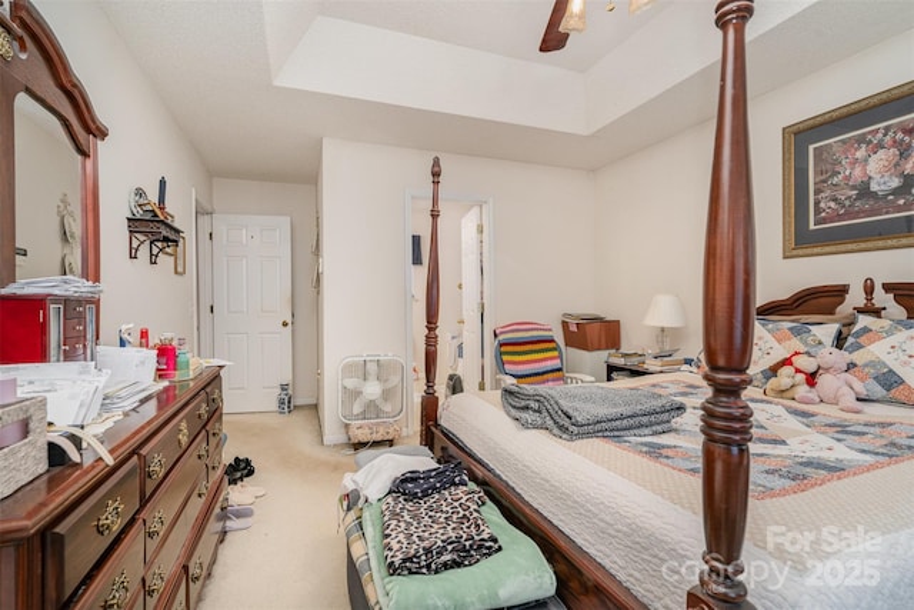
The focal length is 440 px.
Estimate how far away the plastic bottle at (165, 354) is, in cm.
176.4
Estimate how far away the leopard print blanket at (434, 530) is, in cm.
125.7
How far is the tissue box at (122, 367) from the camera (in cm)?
143.4
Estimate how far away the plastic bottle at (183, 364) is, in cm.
177.9
